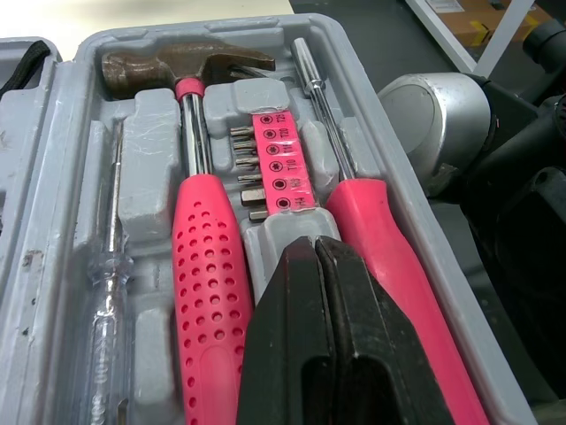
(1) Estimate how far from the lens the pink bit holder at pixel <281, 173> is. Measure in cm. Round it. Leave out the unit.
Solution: 12
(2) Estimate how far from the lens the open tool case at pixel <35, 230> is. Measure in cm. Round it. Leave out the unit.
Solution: 10
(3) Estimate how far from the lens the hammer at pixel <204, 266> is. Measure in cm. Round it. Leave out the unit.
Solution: 10
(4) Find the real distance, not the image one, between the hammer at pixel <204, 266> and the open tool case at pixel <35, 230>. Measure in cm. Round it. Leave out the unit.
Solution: 5
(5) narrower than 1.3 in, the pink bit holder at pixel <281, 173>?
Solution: yes
